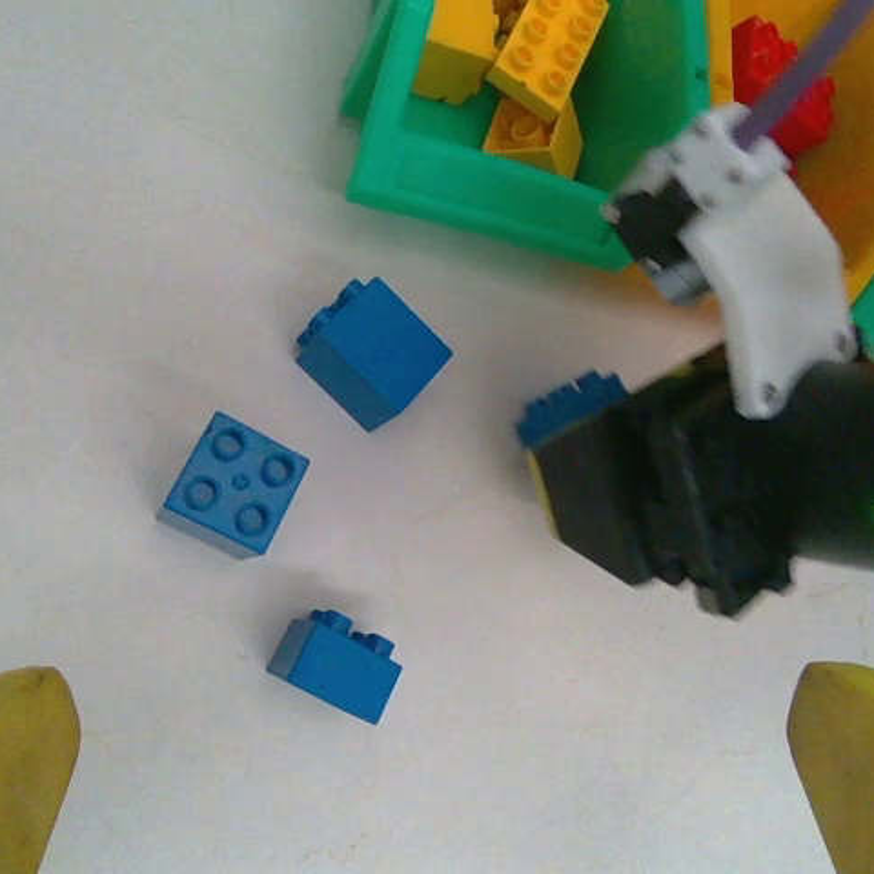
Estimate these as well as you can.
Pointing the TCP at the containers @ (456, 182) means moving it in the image up.
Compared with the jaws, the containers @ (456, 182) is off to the right.
